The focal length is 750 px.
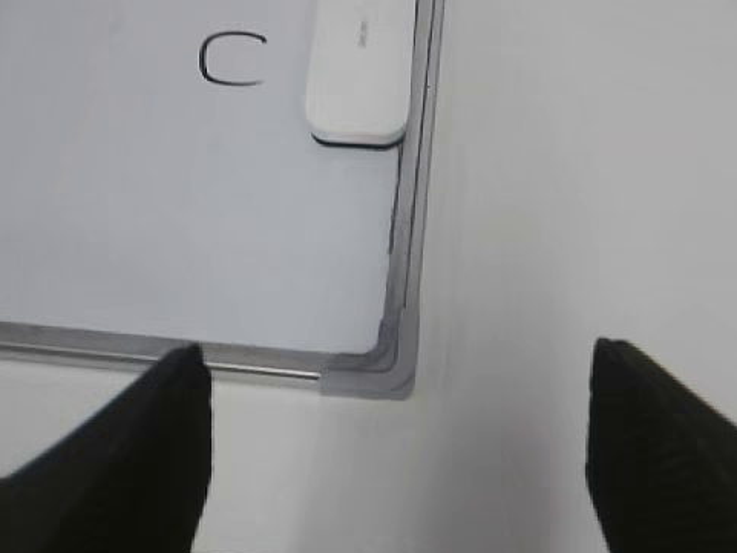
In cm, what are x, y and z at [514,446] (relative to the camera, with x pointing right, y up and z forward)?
(7.2, -8.4, 37.3)

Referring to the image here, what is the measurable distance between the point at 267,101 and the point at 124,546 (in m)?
0.398

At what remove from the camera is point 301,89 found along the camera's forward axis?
18.24 inches

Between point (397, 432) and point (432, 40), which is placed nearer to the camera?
point (397, 432)

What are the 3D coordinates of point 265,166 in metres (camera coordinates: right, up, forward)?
(-0.060, 0.064, 0.438)

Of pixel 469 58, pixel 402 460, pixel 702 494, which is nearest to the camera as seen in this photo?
pixel 702 494

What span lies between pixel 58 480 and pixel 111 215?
14.30 inches

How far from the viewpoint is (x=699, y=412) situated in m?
0.095

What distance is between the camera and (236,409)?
15.04 inches

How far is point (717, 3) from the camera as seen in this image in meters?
0.502

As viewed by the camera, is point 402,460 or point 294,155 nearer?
point 402,460

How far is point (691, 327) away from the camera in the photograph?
39.9 cm

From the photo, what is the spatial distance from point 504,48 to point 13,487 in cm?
45.6

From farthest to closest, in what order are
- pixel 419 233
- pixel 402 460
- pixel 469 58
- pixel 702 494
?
pixel 469 58 → pixel 419 233 → pixel 402 460 → pixel 702 494

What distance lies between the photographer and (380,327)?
0.388 m

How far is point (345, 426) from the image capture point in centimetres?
37.8

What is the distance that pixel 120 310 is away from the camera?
39.9 centimetres

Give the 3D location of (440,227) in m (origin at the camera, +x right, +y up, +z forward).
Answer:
(0.041, 0.028, 0.427)

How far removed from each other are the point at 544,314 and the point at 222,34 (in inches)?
10.64

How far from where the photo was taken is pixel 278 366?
379 millimetres

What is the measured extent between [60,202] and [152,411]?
0.366 metres

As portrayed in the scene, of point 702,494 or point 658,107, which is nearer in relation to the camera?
point 702,494

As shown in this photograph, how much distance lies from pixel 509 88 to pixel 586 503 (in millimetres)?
254
